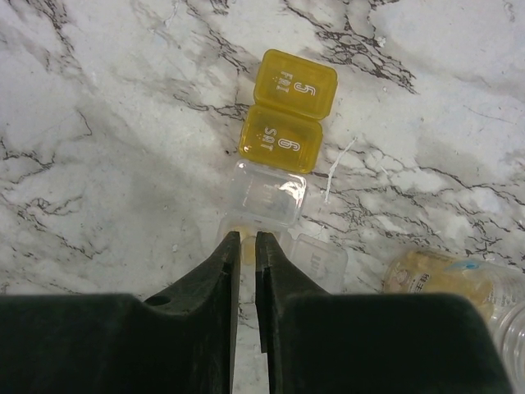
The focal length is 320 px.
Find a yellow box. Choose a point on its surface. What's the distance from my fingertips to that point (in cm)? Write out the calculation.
Where the fingertips would meet: at (249, 238), depth ≈ 14.9 cm
Yellow box: at (292, 84), depth ≈ 16.5 cm
Forward = object depth - fingertip depth = 16.5 - 14.9 = 1.6 cm
Right of the fingertips ≈ 2.1 cm
Down from the fingertips ≈ -7.7 cm
Straight-line distance = √(forward² + right² + down²) = √(1.6² + 2.1² + (-7.7)²) = 8.1 cm
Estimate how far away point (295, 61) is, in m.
0.165
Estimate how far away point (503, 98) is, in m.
0.203
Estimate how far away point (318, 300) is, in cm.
3.4
